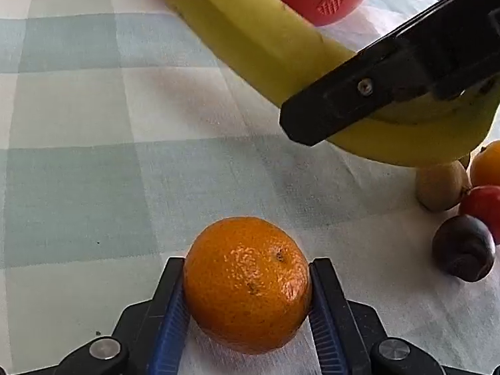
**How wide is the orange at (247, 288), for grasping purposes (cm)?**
3.6 centimetres

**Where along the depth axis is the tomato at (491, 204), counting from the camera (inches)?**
6.9 inches

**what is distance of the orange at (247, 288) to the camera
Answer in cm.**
9.9 centimetres

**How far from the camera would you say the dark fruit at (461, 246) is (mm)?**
160 millimetres

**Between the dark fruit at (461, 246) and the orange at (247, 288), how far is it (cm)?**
11.2 centimetres

